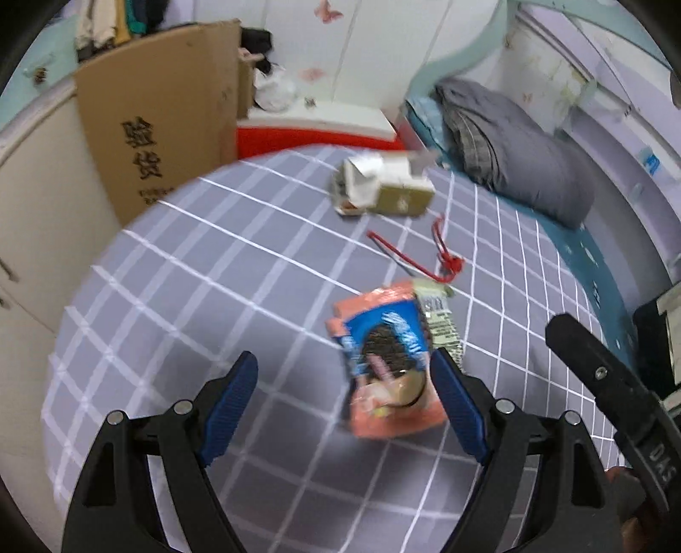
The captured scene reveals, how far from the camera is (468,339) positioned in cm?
16.2

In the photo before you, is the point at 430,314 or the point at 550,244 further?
the point at 550,244

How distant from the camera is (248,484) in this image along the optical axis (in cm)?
9.3

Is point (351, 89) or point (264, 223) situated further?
point (351, 89)

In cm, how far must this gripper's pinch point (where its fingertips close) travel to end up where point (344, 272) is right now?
5.8

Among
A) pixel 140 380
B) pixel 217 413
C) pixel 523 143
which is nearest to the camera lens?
pixel 217 413

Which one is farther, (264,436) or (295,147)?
(295,147)

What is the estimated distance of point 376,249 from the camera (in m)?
0.18

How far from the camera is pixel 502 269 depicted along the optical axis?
0.687ft

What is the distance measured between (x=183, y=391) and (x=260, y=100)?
1.15m

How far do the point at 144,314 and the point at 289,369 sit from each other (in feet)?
0.31

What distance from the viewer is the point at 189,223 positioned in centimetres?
16.2

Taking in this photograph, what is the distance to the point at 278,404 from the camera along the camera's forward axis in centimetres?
11.9

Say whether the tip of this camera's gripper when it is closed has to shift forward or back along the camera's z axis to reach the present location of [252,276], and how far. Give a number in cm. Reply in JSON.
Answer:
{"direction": "forward", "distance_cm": 2.2}

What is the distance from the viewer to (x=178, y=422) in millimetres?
60

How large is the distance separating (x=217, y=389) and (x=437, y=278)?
0.510 ft

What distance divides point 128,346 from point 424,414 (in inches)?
6.59

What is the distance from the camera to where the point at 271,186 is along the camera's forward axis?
19.7 cm

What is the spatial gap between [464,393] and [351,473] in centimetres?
7.4

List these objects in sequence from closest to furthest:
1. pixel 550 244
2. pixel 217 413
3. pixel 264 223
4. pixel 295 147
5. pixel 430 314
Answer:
pixel 217 413 < pixel 430 314 < pixel 264 223 < pixel 550 244 < pixel 295 147

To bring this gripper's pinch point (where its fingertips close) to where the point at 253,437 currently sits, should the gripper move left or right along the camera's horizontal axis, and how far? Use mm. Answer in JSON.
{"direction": "left", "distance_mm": 44}

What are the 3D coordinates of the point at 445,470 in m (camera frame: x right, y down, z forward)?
(0.059, 0.106, 0.114)

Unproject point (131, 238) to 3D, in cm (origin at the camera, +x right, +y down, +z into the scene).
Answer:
(-15.6, -3.5, 14.5)

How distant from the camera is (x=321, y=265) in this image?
168 mm

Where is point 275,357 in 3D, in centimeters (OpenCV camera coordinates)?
(-3.5, 3.8, 13.1)

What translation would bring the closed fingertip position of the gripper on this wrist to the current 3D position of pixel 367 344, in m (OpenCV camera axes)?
(0.013, -0.004, 0.003)

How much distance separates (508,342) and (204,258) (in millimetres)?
226
